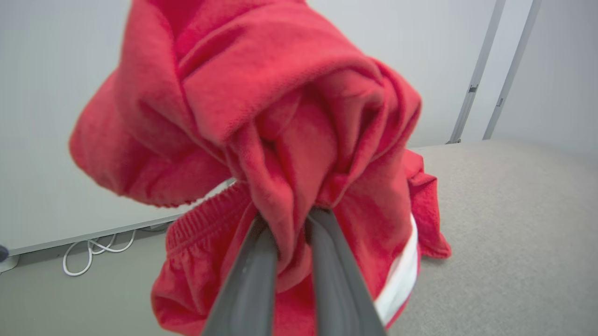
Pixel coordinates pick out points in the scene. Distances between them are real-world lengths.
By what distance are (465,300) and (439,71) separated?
0.984 meters

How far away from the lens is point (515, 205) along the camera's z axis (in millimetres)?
376

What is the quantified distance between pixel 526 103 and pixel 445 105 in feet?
1.015

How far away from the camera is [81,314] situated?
0.531 metres

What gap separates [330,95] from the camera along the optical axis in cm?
7.3

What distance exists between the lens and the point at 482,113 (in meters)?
1.110

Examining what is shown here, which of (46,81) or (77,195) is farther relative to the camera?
(77,195)

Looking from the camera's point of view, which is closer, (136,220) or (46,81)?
(46,81)

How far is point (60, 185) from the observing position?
0.581m

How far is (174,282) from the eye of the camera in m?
0.102

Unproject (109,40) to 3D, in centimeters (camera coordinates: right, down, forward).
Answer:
(-43.1, -29.0, 50.2)

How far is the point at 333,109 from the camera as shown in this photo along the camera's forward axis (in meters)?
0.076

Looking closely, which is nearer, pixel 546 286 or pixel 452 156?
pixel 546 286

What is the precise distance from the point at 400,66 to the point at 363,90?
0.929 metres

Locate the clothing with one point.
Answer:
[261,140]

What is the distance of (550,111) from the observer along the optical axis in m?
0.833

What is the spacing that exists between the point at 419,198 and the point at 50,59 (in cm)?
76.8

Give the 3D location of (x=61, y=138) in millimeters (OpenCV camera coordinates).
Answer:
(-585, -69, 540)
